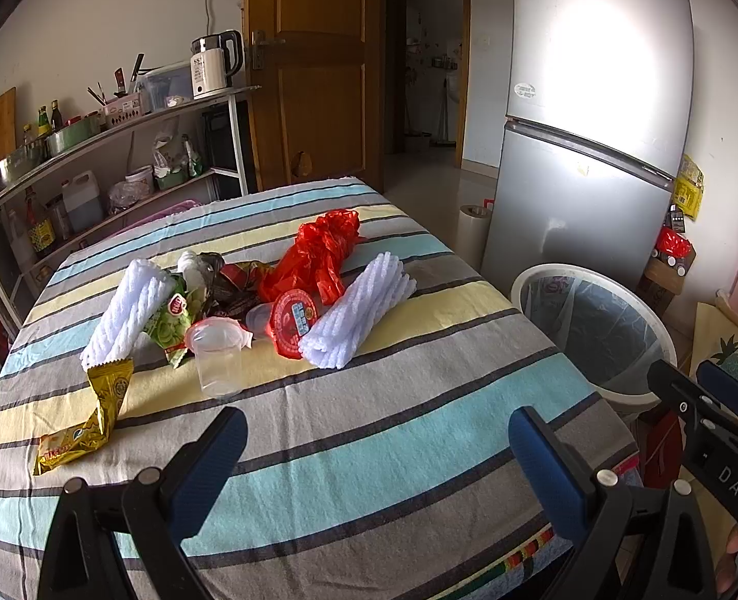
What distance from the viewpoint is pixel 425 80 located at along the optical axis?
2.898m

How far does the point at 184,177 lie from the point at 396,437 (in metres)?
1.356

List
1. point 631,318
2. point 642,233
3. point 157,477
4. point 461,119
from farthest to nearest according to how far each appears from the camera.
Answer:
point 461,119, point 642,233, point 631,318, point 157,477

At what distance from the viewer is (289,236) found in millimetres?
360

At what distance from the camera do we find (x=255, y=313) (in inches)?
8.73

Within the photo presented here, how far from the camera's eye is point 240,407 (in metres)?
0.179

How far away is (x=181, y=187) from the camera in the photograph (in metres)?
1.124

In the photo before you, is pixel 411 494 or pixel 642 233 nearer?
pixel 411 494

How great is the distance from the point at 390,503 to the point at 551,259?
84.1cm

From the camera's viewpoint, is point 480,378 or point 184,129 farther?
point 184,129

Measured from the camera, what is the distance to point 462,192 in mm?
2007

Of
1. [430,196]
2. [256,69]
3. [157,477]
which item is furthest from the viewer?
[430,196]

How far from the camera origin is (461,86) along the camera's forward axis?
2.101 metres

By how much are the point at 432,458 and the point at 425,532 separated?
0.141 feet

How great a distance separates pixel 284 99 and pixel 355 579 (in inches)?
56.90

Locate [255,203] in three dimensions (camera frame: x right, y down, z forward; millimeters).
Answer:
(-177, -152, 457)

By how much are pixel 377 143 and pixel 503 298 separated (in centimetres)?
162.8

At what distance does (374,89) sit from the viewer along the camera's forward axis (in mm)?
1412

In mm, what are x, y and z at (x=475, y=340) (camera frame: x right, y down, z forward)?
(78, 29, 222)

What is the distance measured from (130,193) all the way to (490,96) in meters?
2.445

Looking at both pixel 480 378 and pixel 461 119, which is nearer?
pixel 480 378

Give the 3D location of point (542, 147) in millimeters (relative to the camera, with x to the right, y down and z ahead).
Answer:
(433, -392, 642)

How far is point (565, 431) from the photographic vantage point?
157mm
